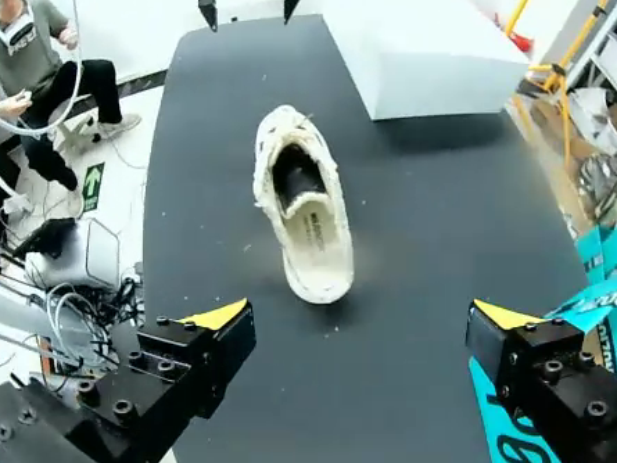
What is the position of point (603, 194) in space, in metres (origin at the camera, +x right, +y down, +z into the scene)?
(1.528, -0.153, 0.939)

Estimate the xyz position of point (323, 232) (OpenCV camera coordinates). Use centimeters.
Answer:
(1.7, 0.1, 32.8)

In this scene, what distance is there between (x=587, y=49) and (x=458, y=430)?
241.0 cm

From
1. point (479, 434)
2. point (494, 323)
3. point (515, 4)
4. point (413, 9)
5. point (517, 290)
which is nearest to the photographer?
point (494, 323)

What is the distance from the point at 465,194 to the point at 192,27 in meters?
1.138

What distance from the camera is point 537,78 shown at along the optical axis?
1.411 m

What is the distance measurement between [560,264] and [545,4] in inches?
77.91

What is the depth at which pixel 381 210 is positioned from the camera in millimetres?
384

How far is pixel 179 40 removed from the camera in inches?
21.66

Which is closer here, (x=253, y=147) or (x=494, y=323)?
(x=494, y=323)

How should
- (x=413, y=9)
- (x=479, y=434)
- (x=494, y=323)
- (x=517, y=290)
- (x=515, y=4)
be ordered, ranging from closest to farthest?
(x=494, y=323)
(x=479, y=434)
(x=517, y=290)
(x=413, y=9)
(x=515, y=4)

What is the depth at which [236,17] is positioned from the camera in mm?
890

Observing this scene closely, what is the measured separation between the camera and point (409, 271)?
351mm

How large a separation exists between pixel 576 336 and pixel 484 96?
50.8 centimetres

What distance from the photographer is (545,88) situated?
1323mm

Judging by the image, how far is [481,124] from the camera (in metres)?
0.453

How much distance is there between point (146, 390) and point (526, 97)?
245.5 cm

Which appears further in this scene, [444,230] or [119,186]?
[119,186]

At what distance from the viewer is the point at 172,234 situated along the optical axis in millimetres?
370

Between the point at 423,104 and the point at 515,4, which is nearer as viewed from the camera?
the point at 423,104

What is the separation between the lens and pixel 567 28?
0.977 meters

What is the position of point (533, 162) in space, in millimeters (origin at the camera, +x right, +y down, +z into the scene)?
(419, -124, 423)

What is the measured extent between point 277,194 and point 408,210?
182 millimetres
